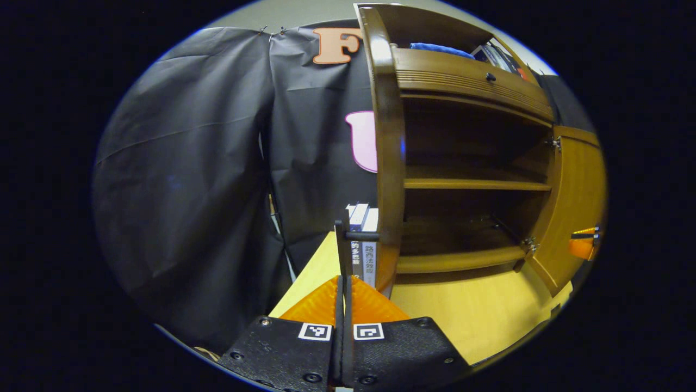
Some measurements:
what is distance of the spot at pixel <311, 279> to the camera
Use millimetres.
about 528 mm
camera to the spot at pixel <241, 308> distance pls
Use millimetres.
about 442 mm
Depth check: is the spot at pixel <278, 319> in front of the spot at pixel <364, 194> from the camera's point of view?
yes
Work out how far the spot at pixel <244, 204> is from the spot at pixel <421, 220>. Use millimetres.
about 682 mm
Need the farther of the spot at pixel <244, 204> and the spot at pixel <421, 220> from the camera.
the spot at pixel <421, 220>
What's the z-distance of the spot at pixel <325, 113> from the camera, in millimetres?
about 615 mm
